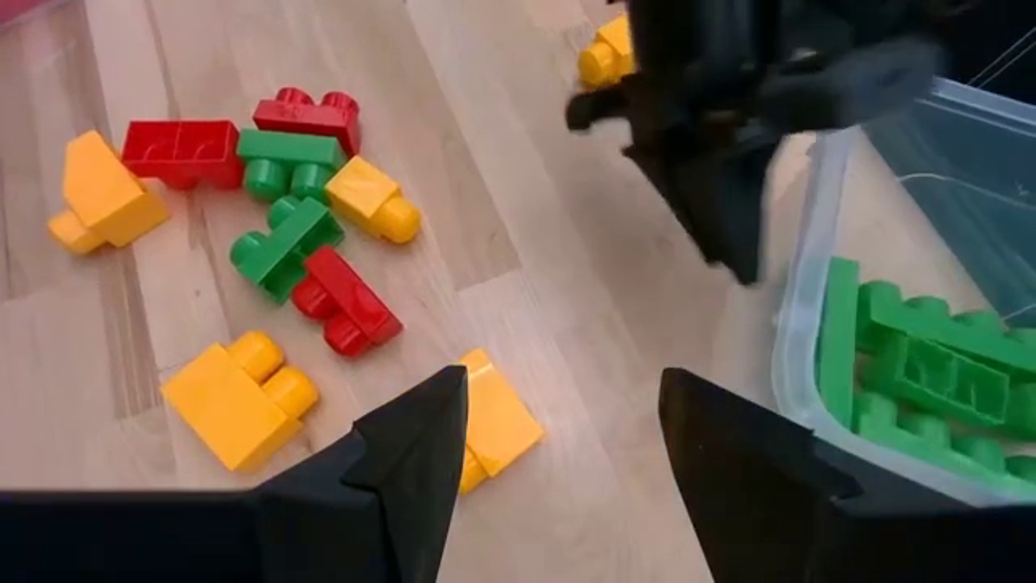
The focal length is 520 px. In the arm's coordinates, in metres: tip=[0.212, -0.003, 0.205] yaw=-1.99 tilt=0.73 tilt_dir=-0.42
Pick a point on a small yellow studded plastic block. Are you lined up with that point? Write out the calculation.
Small yellow studded plastic block: at (505, 431)
Spot straight below the gripper: (537, 455)
Error right in the picture ~ -0.018 m
Error up in the picture ~ 0.012 m
Picture right, in the arm's axes = (cos(yaw), sin(yaw)) = (cos(-1.99), sin(-1.99)) = (-0.407, -0.913)
Picture up, in the arm's axes = (-sin(yaw), cos(yaw)) = (0.913, -0.407)
Move = error right * picture right + error up * picture up = -0.018 * (-0.407, -0.913) + 0.012 * (0.913, -0.407) = (0.018, 0.012) m
Goal = tip + move = (0.212, -0.003) + (0.018, 0.012) = (0.230, 0.009) m
Length of the move = sqrt(0.018**2 + 0.012**2) = 0.022 m
Lined up (within 0.02 m)? 0.022 >= 0.02, so no
